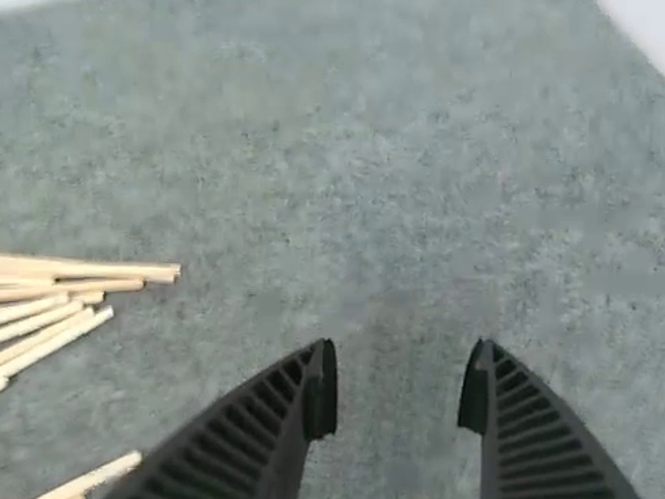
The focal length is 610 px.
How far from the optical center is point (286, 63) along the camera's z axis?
404 millimetres

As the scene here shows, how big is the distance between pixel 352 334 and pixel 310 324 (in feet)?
0.071

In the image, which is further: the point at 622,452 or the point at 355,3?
the point at 355,3

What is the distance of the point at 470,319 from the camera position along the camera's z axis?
31.6 centimetres

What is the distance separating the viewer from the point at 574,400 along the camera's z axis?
0.973 feet

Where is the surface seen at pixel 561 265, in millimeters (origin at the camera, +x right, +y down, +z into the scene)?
(127, 9, 338)

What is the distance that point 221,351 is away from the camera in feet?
0.977

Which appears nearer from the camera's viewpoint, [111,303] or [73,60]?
[111,303]

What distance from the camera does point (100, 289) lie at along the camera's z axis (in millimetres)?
307

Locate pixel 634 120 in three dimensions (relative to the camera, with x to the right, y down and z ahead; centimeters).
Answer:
(19.9, -8.6, 40.0)

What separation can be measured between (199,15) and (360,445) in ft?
0.985

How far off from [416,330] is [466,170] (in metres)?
0.113

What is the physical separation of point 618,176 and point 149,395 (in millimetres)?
295

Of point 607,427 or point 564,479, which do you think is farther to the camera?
point 607,427

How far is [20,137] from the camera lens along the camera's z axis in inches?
13.94

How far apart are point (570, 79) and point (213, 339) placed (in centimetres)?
29.6

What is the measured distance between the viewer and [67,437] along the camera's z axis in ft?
0.892

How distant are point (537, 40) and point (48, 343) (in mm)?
367

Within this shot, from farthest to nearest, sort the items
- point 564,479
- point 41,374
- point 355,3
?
1. point 355,3
2. point 41,374
3. point 564,479

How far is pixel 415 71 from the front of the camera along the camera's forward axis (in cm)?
41.0

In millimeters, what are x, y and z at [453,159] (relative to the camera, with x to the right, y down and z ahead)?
(73, -55, 372)

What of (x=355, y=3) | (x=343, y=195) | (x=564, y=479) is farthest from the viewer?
(x=355, y=3)

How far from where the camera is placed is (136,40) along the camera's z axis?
40.2cm
